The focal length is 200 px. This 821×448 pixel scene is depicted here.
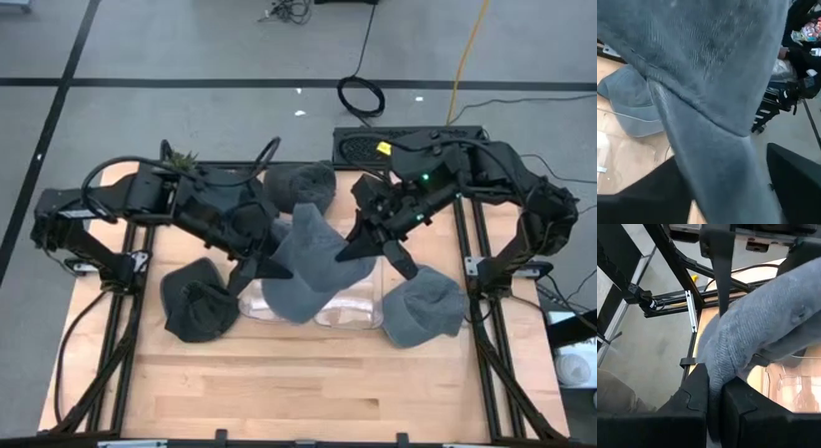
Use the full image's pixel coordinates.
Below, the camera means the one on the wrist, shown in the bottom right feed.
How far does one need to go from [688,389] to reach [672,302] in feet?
2.775

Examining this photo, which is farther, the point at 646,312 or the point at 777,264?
the point at 646,312

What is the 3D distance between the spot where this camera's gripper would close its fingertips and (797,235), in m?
0.145

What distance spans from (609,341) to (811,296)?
2656 mm

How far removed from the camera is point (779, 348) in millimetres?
141

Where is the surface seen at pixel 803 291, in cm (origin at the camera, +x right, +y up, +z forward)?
(4.6, 2.2, 10.2)

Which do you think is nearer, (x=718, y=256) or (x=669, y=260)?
(x=718, y=256)

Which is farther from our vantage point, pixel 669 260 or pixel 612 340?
pixel 612 340

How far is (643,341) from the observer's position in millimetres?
2197

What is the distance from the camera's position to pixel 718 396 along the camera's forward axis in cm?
8.3

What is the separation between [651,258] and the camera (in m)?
3.200

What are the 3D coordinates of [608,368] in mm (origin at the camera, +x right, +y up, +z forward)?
(-1163, -368, 2187)

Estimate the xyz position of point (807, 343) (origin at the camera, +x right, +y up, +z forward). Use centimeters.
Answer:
(6.7, -0.5, 14.4)

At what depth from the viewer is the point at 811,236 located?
176 millimetres

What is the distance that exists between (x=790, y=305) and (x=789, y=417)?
7.6 cm

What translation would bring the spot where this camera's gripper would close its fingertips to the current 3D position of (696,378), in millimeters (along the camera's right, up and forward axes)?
(-5, 2, -25)

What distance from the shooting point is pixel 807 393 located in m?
0.504

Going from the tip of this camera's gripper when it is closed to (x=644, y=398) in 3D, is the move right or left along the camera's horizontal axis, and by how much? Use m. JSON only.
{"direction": "left", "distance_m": 0.585}

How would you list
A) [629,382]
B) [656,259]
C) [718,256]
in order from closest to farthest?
[718,256]
[629,382]
[656,259]

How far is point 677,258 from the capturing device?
0.620m

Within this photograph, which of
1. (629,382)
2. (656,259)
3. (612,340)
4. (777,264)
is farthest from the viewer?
(656,259)

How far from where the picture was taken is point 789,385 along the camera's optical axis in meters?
0.529

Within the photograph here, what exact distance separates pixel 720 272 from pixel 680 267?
0.515 metres

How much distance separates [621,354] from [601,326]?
1.613 ft

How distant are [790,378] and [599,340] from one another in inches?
93.70

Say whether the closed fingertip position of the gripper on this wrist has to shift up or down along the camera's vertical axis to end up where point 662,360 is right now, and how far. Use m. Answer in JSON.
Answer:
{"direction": "down", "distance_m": 0.222}

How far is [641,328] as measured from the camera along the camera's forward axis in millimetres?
2355
